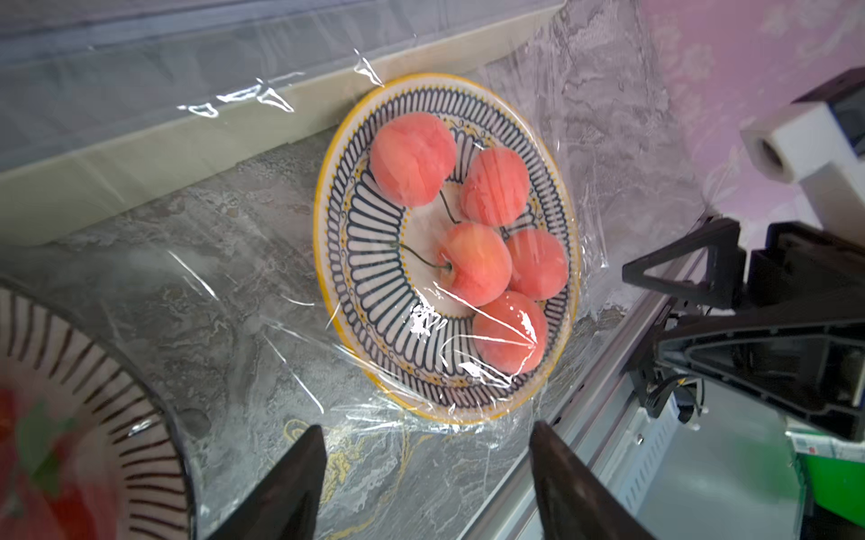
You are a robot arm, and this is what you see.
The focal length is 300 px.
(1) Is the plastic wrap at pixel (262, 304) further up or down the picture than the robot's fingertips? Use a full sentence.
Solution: In the picture, the plastic wrap at pixel (262, 304) appears further up.
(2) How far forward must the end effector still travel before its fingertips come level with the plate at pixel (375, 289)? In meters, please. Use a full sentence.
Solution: The gripper's remaining advance to be level with the plate at pixel (375, 289) is 0.096 meters.
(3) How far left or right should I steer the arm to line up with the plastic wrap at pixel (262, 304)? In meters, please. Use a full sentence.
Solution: Laterally, the plastic wrap at pixel (262, 304) lies away from the gripper tips by 0.088 meters left.
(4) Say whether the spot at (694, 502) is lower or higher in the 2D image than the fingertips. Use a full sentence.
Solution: In the 2D image, the spot at (694, 502) appears lower than the fingertips.
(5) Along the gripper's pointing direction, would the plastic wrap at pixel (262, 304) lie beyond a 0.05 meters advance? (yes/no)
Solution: Yes.
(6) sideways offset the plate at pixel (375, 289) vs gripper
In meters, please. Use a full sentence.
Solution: The sideways correction needed to align the end effector with the plate at pixel (375, 289) is 0.033 meters left.
